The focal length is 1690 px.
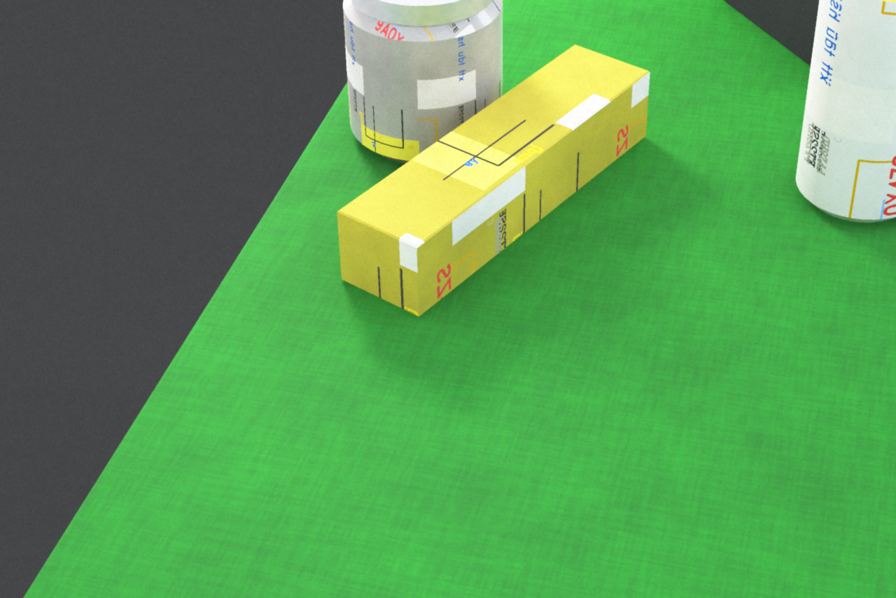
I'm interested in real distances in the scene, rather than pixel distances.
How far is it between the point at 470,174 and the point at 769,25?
0.269 m

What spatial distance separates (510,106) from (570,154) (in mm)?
39

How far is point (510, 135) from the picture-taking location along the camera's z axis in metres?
0.827

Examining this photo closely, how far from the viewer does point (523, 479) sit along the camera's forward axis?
2.283 ft

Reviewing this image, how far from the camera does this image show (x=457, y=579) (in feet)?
2.142

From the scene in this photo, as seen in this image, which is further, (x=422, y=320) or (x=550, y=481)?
(x=422, y=320)

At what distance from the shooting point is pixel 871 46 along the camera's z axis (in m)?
0.770

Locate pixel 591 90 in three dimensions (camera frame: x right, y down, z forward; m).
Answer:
(0.073, -0.106, 0.859)

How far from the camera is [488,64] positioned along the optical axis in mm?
857

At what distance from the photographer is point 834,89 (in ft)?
2.608

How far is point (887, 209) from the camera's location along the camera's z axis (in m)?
0.823

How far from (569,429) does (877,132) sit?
0.215m

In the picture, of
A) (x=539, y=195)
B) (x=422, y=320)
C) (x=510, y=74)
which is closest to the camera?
(x=422, y=320)

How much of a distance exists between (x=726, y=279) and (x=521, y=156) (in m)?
0.114

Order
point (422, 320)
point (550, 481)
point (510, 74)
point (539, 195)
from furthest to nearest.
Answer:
point (510, 74) → point (539, 195) → point (422, 320) → point (550, 481)

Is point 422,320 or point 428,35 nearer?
point 422,320

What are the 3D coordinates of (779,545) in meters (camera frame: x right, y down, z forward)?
(0.130, 0.097, 0.664)

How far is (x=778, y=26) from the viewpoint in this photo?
971 millimetres

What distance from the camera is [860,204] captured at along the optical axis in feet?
2.696

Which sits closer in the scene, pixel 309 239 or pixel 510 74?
pixel 309 239

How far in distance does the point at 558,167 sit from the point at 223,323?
0.184m

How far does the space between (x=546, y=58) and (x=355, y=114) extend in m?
0.141

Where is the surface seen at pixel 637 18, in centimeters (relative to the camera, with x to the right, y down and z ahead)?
(11.2, -16.6, 100.2)
